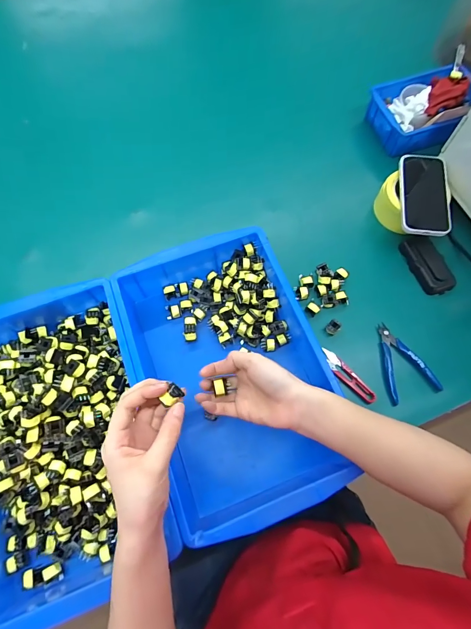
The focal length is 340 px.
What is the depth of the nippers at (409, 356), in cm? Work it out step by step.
Edges: (376, 330), (399, 400)
Real span ≈ 11.2 cm
Span in pixels = √((399 − 376)² + (400 − 330)²) = 74 px
Depth = focal length × real span / span in pixels = 340 × 11.2 / 74 = 51.5 cm
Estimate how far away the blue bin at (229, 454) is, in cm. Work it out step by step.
Edges: (198, 240), (268, 526)
Real span ≈ 41.5 cm
Span in pixels = √((268 − 198)² + (526 − 240)²) = 294 px
Depth = focal length × real span / span in pixels = 340 × 41.5 / 294 = 48.0 cm
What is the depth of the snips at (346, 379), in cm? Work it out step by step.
Edges: (322, 349), (374, 402)
Real span ≈ 11.3 cm
Span in pixels = √((374 − 322)² + (402 − 349)²) = 74 px
Depth = focal length × real span / span in pixels = 340 × 11.3 / 74 = 51.9 cm
